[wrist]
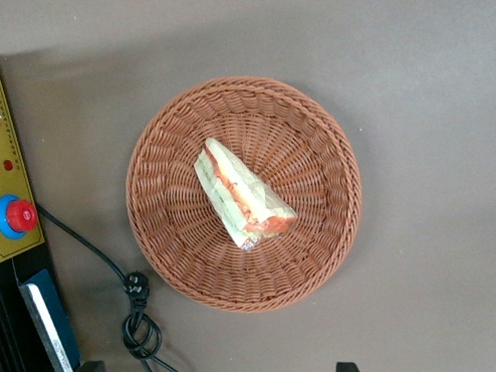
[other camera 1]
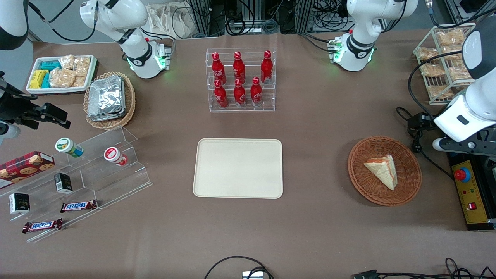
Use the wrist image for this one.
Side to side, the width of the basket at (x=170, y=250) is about two hundred ninety millimetres.
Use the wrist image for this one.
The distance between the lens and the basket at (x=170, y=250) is five hundred thirty-five millimetres.
